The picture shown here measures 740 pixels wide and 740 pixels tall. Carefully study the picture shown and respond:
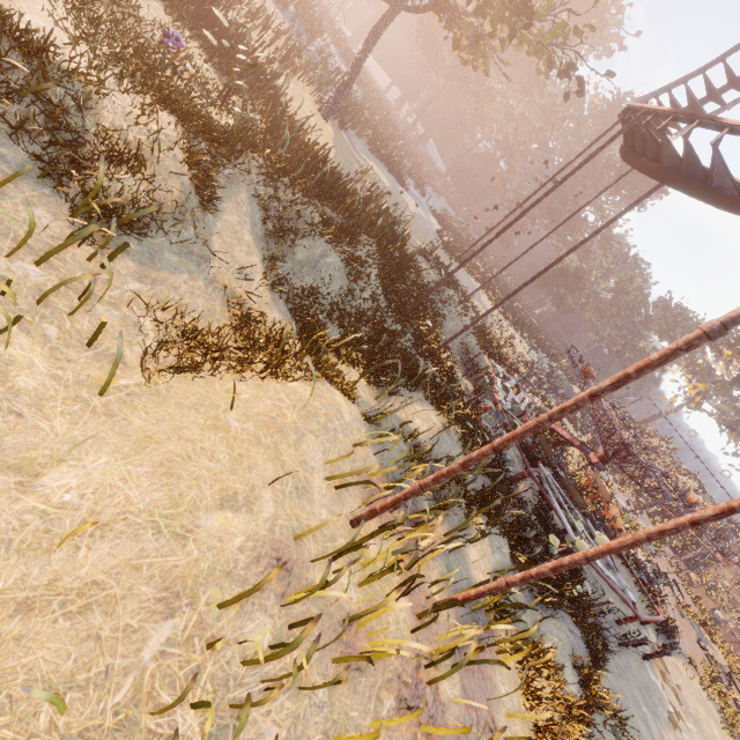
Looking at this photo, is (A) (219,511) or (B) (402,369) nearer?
(A) (219,511)

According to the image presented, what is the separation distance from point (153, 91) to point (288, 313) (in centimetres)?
514

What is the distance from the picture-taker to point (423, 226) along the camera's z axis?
28.3m

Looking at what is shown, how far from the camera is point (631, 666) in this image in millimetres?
11914

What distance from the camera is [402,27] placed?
76062 millimetres

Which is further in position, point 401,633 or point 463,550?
point 463,550

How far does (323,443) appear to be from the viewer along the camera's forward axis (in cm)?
663

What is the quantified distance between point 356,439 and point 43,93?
754 cm

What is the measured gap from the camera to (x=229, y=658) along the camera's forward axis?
11.6 ft

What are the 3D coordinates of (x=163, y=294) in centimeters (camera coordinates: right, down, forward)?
(-360, -132, 646)

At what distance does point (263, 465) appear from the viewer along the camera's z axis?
5285 mm

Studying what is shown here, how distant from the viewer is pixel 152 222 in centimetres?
653

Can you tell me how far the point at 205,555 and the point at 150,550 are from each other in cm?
52

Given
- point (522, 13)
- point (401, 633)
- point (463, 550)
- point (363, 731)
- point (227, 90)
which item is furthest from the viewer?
point (522, 13)

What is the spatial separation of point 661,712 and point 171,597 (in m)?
16.1

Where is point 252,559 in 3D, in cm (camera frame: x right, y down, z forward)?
(-134, 215, 421)

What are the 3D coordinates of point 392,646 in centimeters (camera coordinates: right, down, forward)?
(31, 384, 513)

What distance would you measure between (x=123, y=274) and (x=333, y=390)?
4206mm

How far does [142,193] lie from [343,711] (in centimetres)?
812

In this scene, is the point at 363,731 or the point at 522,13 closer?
the point at 363,731

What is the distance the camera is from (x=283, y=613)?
163 inches

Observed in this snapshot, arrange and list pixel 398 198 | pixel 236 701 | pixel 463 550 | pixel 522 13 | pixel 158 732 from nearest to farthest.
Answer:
pixel 158 732 → pixel 236 701 → pixel 463 550 → pixel 522 13 → pixel 398 198

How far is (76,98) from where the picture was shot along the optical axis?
5.68m
